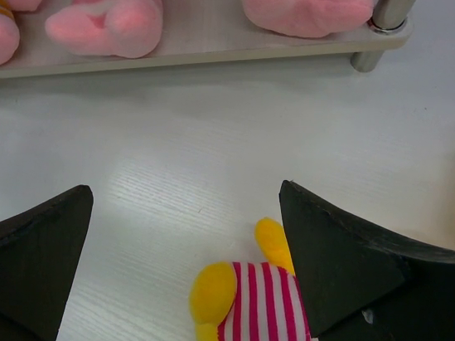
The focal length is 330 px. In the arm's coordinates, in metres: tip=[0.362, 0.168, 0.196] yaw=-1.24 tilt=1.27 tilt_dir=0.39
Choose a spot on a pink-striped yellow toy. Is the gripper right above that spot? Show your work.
Pink-striped yellow toy: at (243, 303)
Going straight down, the gripper lands at: (226, 237)
Offset right in the picture ≈ 0.016 m
Offset up in the picture ≈ -0.053 m
Picture right, in the arm's axes = (cos(yaw), sin(yaw)) = (cos(-1.24), sin(-1.24)) = (0.325, -0.946)
Picture up, in the arm's axes = (-sin(yaw), cos(yaw)) = (0.946, 0.325)
Move = offset right · picture right + offset up · picture up = 0.016 · (0.325, -0.946) + (-0.053) · (0.946, 0.325) = (-0.045, -0.032) m
Goal = tip + move = (0.362, 0.168) + (-0.045, -0.032) = (0.317, 0.136) m
Distance to move = √((-0.045)² + (-0.032)²) = 0.055 m
Lined up (within 0.02 m)? 0.055 ≥ 0.02, so no
